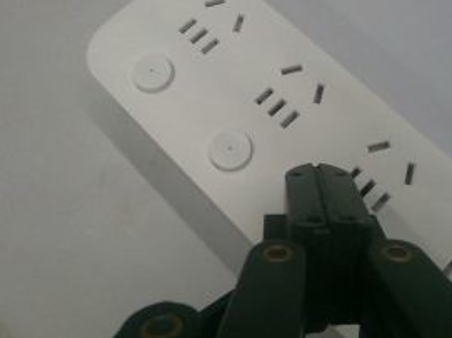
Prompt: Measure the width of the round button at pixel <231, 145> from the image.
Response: 15 millimetres.

